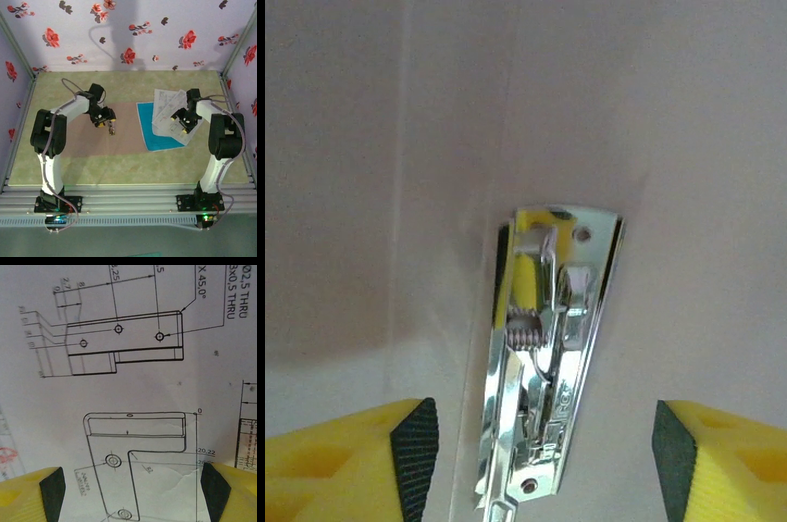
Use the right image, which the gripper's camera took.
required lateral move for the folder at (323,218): Left.
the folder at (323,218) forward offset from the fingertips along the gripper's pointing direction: 1cm.
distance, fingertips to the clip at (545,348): 3cm.
